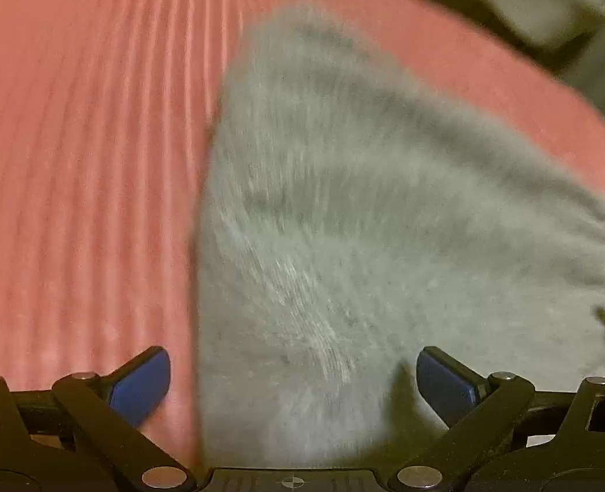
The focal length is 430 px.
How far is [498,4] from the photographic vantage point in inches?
43.66

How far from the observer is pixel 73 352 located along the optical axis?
130mm

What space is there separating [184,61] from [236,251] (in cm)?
12.7

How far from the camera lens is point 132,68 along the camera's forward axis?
0.201m

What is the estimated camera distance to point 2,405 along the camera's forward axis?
7.0 cm

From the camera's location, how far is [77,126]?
173 mm

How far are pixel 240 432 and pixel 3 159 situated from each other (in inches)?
5.62

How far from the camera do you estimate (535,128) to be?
396 mm

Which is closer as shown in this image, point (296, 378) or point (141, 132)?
point (296, 378)

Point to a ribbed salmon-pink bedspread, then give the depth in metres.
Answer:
[18, 142], 0.155 metres

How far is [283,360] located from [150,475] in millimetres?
78

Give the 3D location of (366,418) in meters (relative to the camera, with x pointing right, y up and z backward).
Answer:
(0.021, -0.056, -0.134)

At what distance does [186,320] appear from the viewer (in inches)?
6.06

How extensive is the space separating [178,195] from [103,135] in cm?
4.5

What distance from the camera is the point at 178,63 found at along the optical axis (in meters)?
0.217

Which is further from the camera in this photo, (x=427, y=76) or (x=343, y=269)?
(x=427, y=76)

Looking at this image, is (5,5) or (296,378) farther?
(5,5)

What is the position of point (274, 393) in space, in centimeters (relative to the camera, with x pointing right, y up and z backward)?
(-0.8, -4.5, -12.9)
